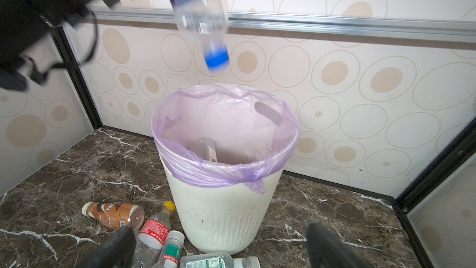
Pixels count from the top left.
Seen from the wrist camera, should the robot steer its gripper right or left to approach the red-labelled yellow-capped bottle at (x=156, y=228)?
left
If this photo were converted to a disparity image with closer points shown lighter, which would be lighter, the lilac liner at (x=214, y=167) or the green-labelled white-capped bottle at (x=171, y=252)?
the lilac liner
